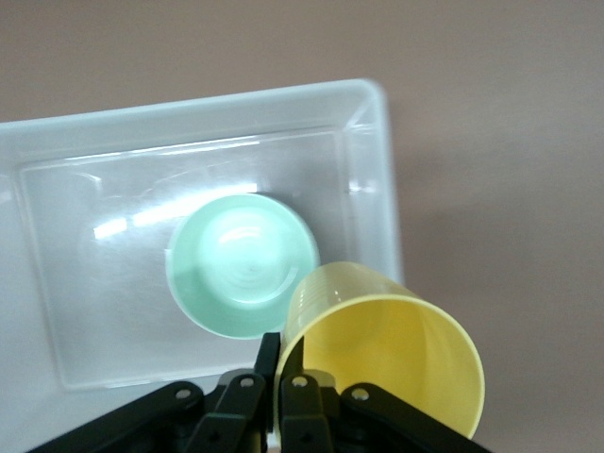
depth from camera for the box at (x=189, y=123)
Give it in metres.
about 0.269 m
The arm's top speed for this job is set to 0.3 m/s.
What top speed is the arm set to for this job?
0.3 m/s
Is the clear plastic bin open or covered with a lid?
Open, no lid
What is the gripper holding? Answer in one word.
Cup
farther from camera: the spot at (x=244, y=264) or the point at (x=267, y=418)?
the spot at (x=244, y=264)
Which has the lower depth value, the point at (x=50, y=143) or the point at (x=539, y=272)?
the point at (x=50, y=143)
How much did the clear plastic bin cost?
The photo can't show what the bin cost.
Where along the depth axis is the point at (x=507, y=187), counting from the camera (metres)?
about 0.337 m
